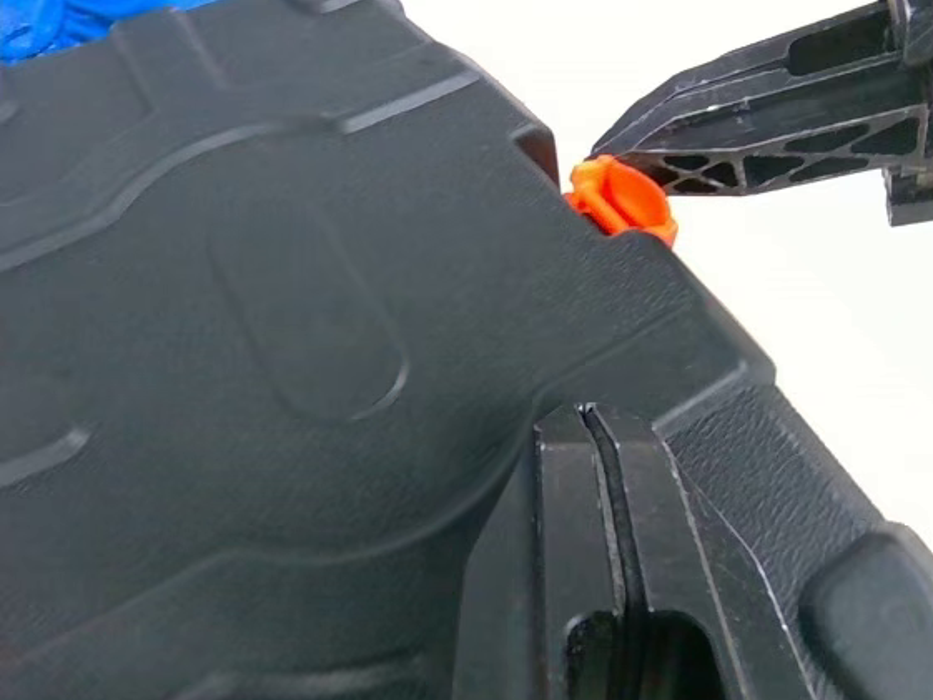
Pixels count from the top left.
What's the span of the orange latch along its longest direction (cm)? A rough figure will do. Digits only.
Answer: 3
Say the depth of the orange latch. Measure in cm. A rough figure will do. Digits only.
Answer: 14
